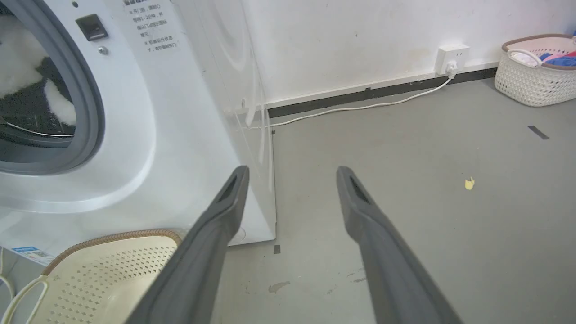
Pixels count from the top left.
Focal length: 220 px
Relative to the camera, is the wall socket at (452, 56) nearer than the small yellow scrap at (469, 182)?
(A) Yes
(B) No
(B) No
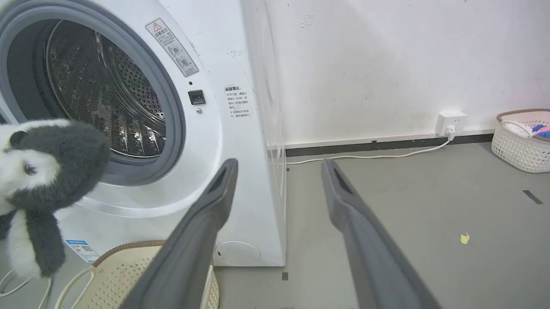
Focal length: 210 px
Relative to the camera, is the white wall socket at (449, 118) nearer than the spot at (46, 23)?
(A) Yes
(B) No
(B) No
